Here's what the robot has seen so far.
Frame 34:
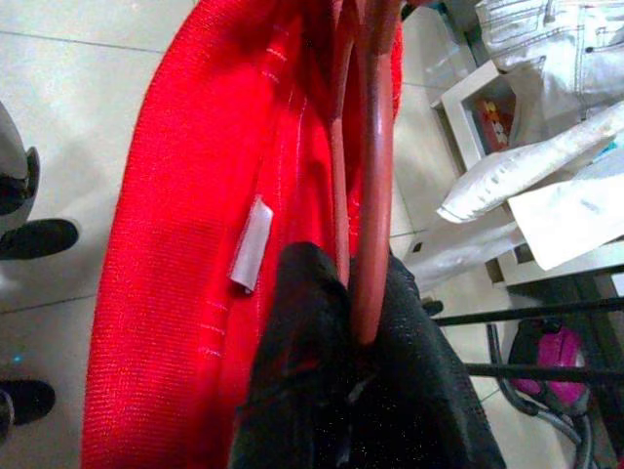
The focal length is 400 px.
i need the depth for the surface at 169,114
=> The image puts the surface at 169,114 at a depth of 10.3 centimetres.
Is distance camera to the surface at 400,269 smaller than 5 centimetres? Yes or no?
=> No.
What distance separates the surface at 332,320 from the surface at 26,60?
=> The Euclidean distance from the surface at 332,320 to the surface at 26,60 measures 96.1 centimetres.
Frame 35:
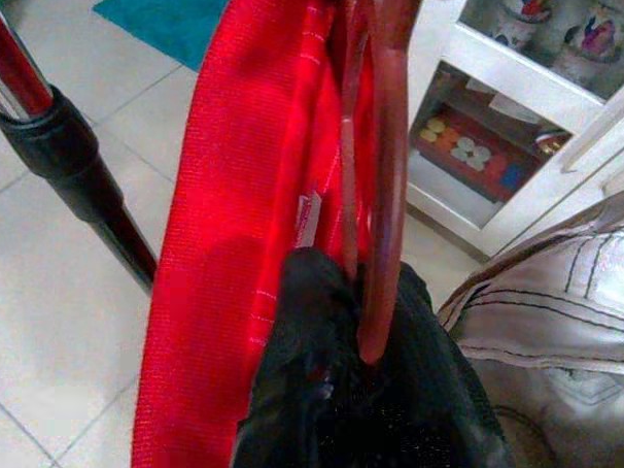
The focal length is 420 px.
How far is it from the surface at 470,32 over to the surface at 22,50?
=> distance from the surface at 470,32 to the surface at 22,50 is roughly 61.2 centimetres
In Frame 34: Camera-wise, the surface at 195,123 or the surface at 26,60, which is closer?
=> Depth-wise, of the surface at 195,123 and the surface at 26,60, the nearer is the surface at 195,123.
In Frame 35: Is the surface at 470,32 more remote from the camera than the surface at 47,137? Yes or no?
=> Yes.
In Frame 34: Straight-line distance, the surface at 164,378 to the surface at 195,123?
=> The real-world distance between the surface at 164,378 and the surface at 195,123 is approximately 6.5 centimetres.
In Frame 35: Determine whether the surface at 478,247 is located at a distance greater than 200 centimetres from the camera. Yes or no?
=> No.
